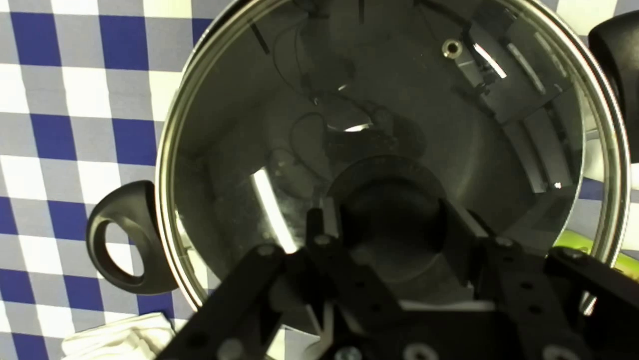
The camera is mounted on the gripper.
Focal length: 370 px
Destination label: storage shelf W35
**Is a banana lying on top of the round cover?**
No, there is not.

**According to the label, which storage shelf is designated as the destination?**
Storage shelf W35

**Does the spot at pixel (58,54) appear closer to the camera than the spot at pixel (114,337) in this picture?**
Yes

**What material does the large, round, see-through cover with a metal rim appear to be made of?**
The cover appears to be made of glass, with a metal rim.

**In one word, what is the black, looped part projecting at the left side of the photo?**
Handle

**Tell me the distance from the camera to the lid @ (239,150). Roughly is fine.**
About 21 centimeters

